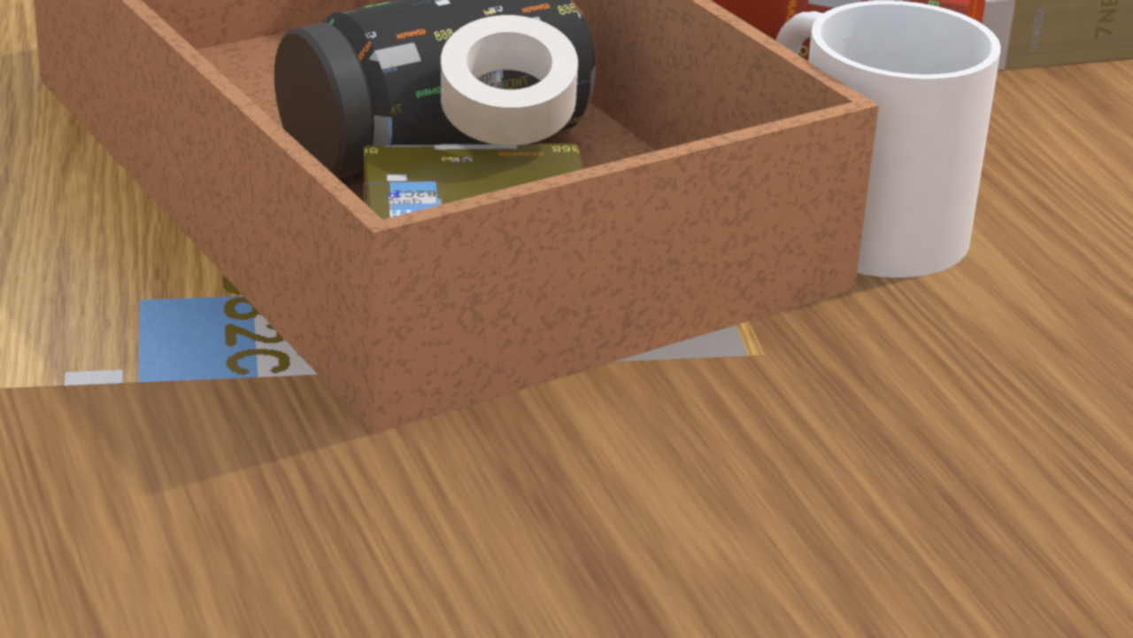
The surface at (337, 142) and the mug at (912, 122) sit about 21 cm from each other.
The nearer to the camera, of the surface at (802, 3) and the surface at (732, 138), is the surface at (732, 138).
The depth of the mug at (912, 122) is 80 cm.
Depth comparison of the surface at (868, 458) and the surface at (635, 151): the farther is the surface at (635, 151).
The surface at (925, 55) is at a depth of 86 cm.
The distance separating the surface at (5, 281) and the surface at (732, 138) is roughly 27 cm.
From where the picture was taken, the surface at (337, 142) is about 84 cm away.
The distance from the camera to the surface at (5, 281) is 80 cm.
